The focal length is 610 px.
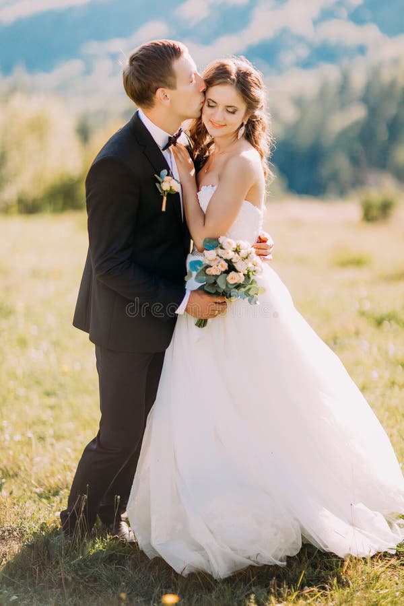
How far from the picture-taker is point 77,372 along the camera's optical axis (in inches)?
256

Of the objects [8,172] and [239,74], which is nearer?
[239,74]

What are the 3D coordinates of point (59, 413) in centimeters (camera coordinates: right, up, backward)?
(-130, -100, -555)

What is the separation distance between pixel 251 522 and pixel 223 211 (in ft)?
5.21

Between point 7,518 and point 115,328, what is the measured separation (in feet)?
4.74

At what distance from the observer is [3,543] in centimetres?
346

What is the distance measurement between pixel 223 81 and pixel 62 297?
6667 mm

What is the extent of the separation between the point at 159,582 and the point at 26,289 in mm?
7682

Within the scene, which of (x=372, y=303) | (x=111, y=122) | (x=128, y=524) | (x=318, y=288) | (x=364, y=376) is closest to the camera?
(x=128, y=524)

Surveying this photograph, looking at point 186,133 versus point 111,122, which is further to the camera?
point 111,122

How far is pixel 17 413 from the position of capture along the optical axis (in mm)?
5492

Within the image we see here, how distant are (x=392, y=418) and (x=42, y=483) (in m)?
2.64

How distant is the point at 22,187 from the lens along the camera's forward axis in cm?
2906

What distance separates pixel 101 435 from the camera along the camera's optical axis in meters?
3.39

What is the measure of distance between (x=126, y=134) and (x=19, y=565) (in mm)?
2333

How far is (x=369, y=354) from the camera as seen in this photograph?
6332 mm

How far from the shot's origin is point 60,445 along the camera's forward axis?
4863 millimetres

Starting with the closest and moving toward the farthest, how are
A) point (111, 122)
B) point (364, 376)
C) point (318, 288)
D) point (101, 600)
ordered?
point (101, 600) → point (364, 376) → point (318, 288) → point (111, 122)

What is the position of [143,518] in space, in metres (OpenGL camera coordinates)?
(-0.32, -1.19, -3.34)

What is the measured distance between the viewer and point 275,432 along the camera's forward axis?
322cm

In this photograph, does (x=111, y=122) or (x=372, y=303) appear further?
(x=111, y=122)

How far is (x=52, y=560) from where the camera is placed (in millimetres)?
3236

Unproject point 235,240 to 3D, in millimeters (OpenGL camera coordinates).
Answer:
(176, 328, -3201)
